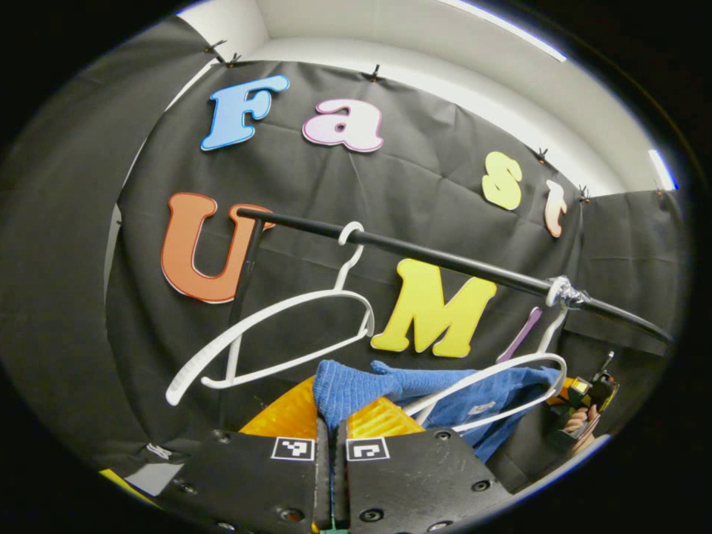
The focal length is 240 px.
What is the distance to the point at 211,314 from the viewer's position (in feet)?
1.647

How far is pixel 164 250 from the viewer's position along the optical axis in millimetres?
463

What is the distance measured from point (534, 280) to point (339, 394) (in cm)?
20.3

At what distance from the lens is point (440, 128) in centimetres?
59.7

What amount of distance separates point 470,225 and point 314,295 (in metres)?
0.566

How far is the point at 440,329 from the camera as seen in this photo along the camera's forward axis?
1.966 ft

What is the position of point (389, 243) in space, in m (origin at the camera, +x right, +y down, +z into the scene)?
(0.035, -0.027, 0.242)

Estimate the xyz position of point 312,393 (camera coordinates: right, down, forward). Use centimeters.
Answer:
(-2.1, 7.4, 10.5)

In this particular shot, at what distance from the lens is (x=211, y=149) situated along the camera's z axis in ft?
1.552

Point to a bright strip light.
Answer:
(523, 34)

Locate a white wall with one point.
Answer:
(491, 81)

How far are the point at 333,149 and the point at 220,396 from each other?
67.7 centimetres

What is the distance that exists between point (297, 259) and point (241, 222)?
0.170m

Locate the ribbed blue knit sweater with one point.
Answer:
(455,397)

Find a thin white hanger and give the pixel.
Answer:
[494,369]

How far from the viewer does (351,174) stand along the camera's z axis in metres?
0.552

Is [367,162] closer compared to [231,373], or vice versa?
[231,373]

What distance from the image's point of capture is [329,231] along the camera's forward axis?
0.267 meters

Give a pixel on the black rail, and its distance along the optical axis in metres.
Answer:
[455, 261], 0.214 metres

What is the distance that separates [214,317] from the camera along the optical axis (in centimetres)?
50.4

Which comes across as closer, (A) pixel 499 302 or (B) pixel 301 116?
(B) pixel 301 116

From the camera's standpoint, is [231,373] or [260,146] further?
[260,146]
